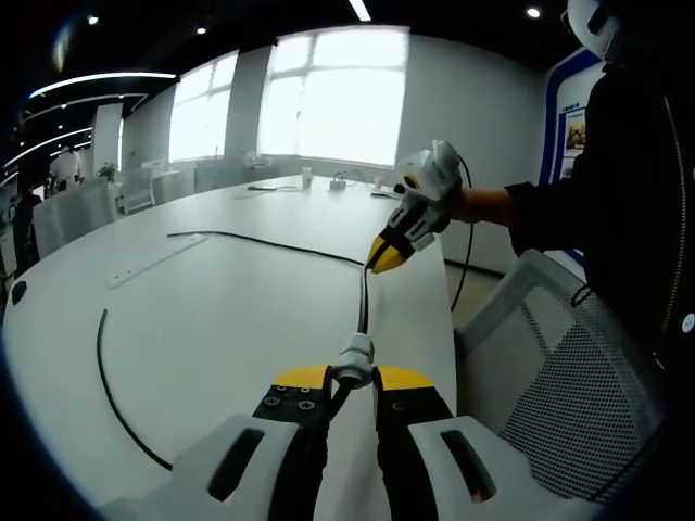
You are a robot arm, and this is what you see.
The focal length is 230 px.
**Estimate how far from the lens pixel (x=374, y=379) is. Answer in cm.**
10.4cm

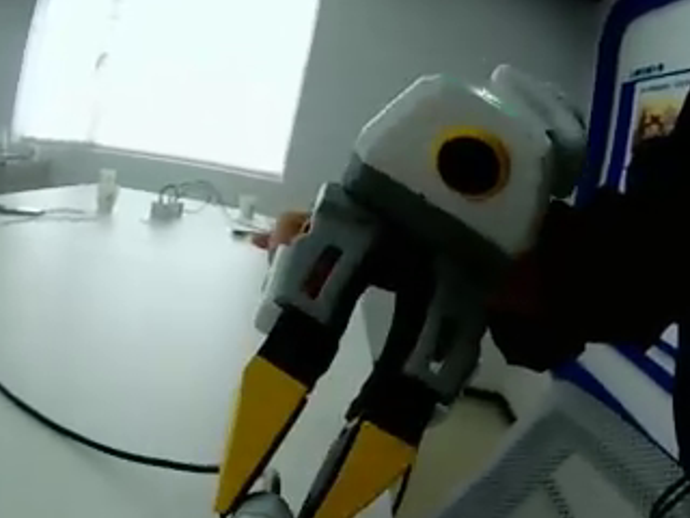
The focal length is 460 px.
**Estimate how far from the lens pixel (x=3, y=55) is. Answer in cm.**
221.8cm

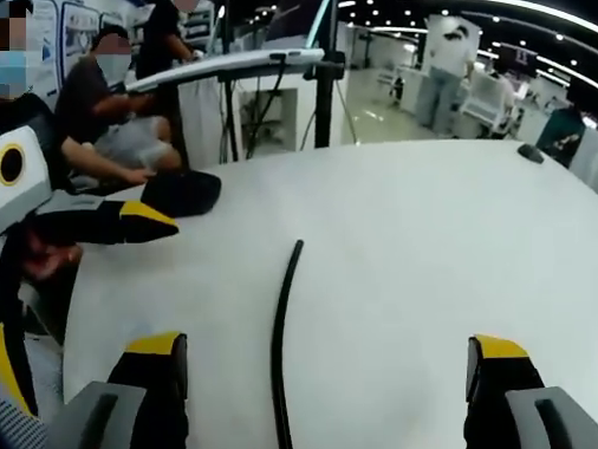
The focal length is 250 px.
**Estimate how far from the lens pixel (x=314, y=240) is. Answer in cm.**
22.6cm

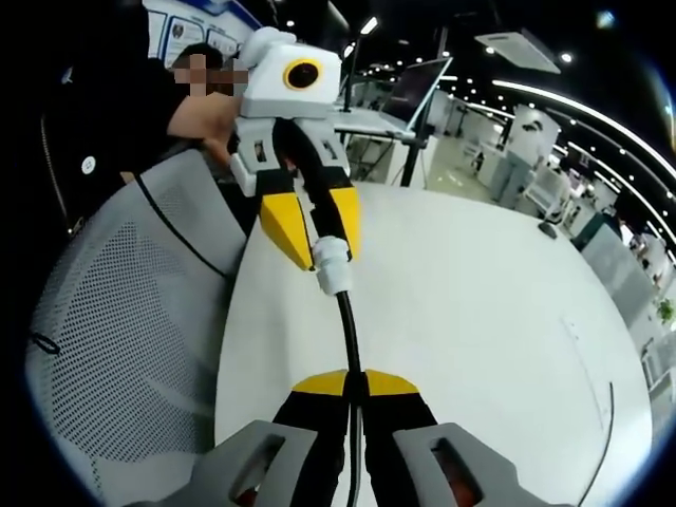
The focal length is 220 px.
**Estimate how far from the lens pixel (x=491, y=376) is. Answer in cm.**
20.7cm

